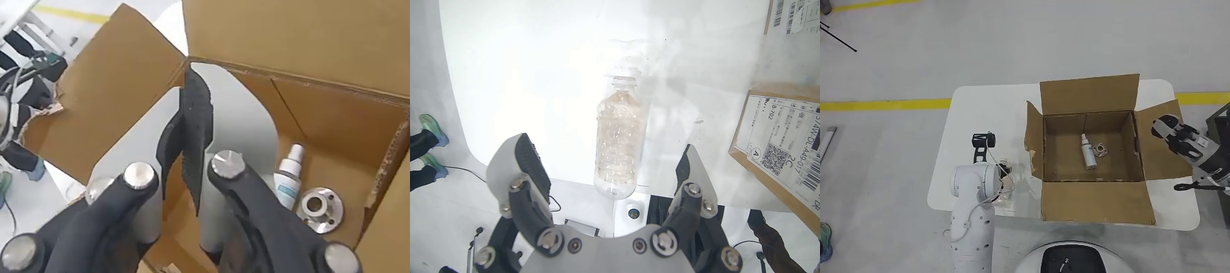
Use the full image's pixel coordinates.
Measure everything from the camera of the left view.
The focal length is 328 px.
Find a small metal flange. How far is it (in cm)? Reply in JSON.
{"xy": [320, 211], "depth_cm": 38.0}
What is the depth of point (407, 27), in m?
0.239
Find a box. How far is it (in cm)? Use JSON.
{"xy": [308, 15], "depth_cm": 29.5}
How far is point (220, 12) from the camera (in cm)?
38.5
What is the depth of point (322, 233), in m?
0.377
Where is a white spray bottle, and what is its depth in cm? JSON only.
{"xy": [289, 168], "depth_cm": 42.9}
